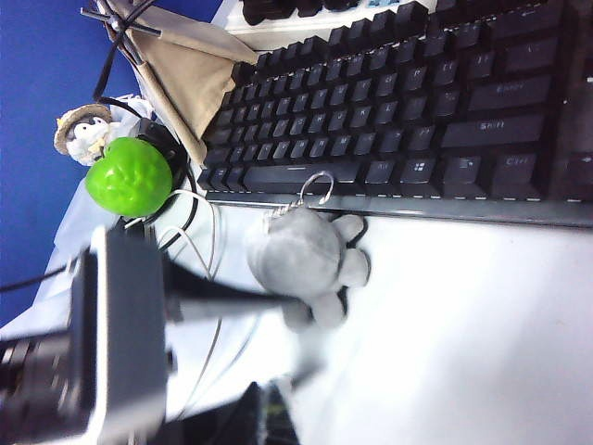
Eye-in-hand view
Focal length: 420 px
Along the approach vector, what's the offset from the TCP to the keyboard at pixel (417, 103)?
6.8 inches
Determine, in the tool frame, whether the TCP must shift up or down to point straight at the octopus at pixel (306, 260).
down
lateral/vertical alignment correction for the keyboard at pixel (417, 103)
2.7 inches to the right / 0.6 inches up
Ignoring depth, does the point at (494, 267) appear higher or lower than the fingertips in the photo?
higher
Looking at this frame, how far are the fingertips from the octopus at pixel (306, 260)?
5.6 inches
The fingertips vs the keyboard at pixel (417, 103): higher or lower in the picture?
lower
